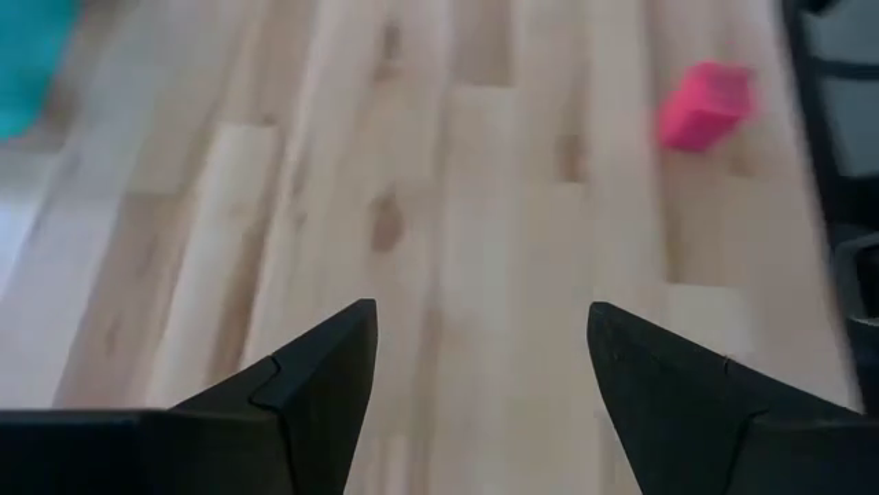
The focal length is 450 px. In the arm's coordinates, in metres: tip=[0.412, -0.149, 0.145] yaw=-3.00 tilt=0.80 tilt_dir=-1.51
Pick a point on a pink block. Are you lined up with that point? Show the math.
Pink block: at (703, 102)
Where the gripper would land if it went straight down: (443, 398)
Gap right in the picture ≈ 0.135 m
Gap up in the picture ≈ 0.142 m
Picture right, in the arm's axes = (cos(yaw), sin(yaw)) = (cos(-3.00), sin(-3.00)) = (-0.990, -0.141)
Picture up, in the arm's axes = (-sin(yaw), cos(yaw)) = (0.141, -0.990)
Move = gap right · picture right + gap up · picture up = 0.135 · (-0.990, -0.141) + 0.142 · (0.141, -0.990) = (-0.114, -0.160) m
New position = tip + move = (0.412, -0.149) + (-0.114, -0.160) = (0.298, -0.309) m
Length of the move = √((-0.114)² + (-0.160)²) = 0.196 m
Lined up (within 0.02 m)? 0.196 ≥ 0.02, so no
